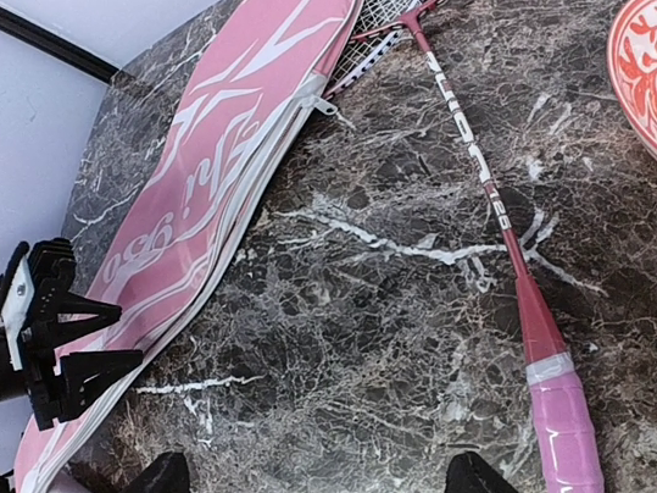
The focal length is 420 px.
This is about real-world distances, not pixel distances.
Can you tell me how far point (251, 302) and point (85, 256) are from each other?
14.15 inches

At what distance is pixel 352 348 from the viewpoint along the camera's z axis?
0.805 feet

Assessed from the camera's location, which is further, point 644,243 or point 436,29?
point 436,29

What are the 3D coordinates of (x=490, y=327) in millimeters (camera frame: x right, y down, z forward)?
(84, 41, 202)

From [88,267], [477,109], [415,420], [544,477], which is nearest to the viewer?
[544,477]

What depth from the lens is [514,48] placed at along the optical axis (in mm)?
233

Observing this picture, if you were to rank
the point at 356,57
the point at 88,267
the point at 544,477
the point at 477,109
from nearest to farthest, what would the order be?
the point at 544,477, the point at 477,109, the point at 356,57, the point at 88,267

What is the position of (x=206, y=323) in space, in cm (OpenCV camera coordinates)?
(-10.0, 6.3, 32.7)

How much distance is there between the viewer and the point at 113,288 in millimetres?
380

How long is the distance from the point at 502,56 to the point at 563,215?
116 millimetres

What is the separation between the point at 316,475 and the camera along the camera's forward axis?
0.233 meters

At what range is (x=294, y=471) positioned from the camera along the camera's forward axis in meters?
0.242

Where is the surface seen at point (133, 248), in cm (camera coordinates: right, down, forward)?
(-19.4, 0.1, 38.5)

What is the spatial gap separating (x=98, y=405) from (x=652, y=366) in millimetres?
401

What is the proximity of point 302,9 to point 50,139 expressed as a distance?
1.948 ft

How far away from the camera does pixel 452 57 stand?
259mm

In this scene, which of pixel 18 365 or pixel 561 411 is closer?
pixel 561 411

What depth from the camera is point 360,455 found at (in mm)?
221

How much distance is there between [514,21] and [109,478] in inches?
22.10

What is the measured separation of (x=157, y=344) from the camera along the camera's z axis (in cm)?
34.1

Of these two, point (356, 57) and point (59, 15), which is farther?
point (59, 15)

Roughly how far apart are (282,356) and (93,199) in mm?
458

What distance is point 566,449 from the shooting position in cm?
14.3
